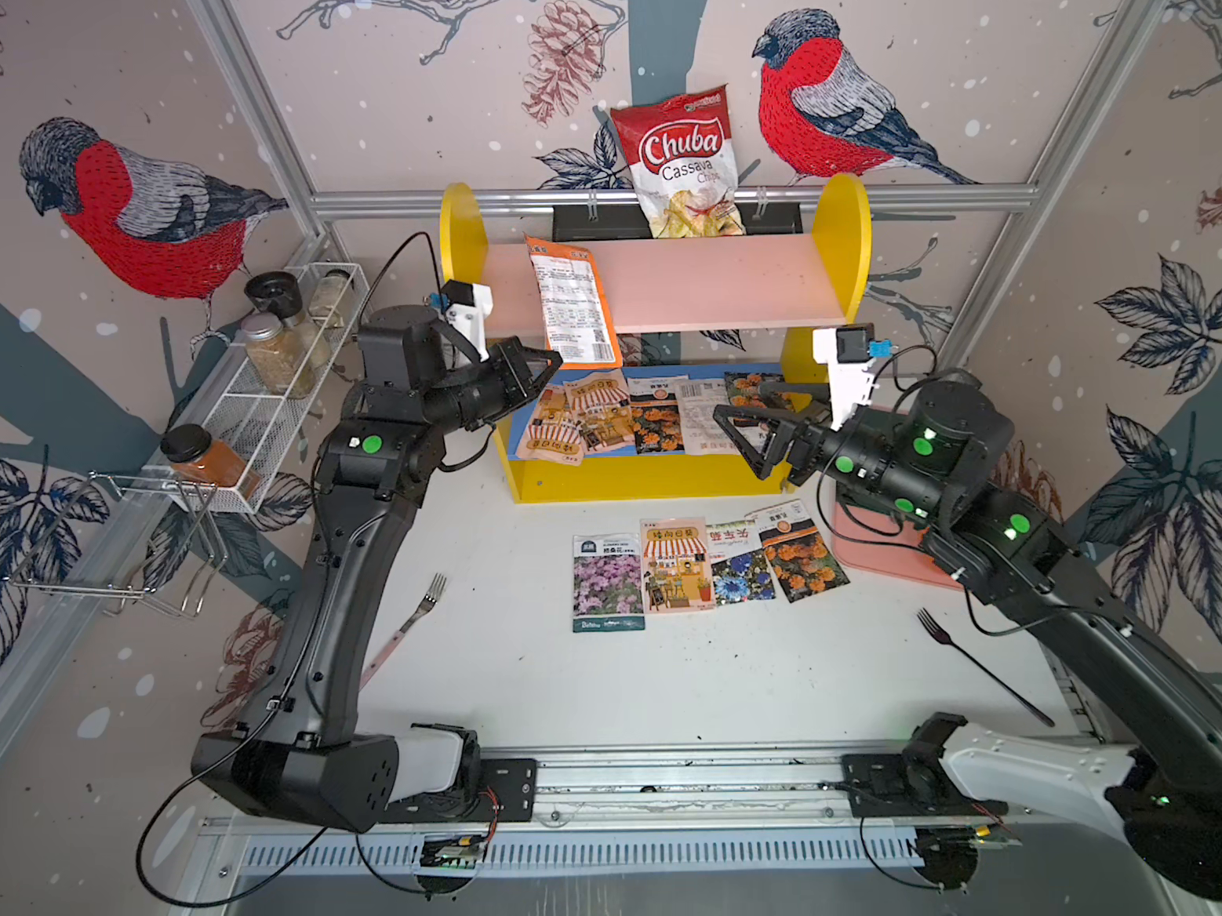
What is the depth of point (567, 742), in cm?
80.9
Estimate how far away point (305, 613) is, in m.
0.411
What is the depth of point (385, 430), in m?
0.474
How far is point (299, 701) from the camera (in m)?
0.387
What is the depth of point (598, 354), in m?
0.714
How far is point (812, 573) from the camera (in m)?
0.940
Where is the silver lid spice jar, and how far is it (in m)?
(275, 357), 0.728 m
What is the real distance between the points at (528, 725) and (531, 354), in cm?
53.9
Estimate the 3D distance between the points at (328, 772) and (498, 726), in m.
0.479
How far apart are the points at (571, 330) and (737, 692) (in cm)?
57.4
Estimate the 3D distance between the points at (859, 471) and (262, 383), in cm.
74.5
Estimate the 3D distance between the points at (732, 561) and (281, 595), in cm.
72.6
